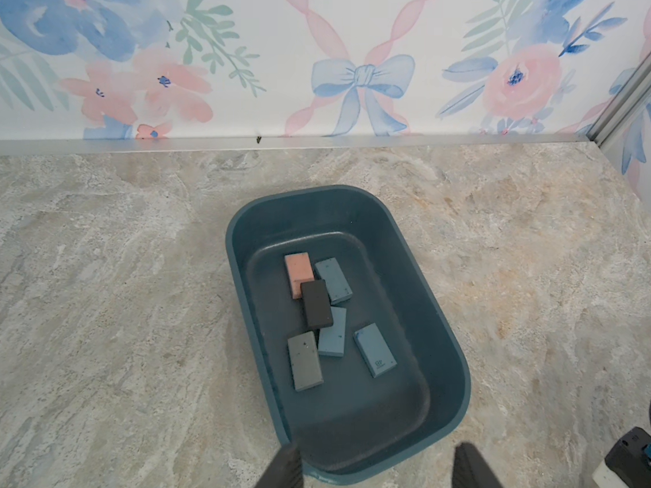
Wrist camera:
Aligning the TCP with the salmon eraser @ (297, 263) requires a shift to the left.
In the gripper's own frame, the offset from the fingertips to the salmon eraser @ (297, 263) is 0.08 metres left, 0.11 metres down and 0.28 metres forward.
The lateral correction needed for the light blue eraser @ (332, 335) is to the left.
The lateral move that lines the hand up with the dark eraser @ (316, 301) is 0.06 metres left.
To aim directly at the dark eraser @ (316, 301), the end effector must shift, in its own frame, down.
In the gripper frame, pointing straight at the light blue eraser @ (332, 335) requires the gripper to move down.
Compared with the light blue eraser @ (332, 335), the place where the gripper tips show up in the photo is lower.
